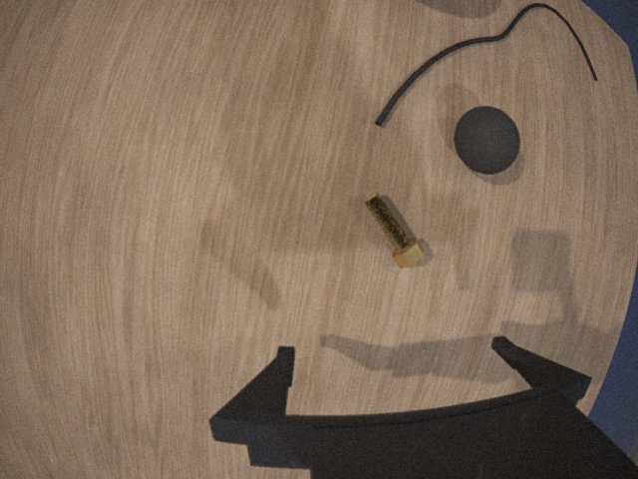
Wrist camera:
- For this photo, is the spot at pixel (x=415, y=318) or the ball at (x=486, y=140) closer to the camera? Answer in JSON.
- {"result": "ball at (x=486, y=140)"}
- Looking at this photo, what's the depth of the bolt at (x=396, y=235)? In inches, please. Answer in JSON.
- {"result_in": 6.1}
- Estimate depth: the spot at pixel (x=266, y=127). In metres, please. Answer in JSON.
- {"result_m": 0.155}
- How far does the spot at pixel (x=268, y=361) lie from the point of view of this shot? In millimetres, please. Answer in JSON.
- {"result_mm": 166}
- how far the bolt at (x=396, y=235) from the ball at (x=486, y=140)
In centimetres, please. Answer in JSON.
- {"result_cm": 7.0}
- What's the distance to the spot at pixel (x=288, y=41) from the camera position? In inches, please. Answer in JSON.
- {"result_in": 6.0}
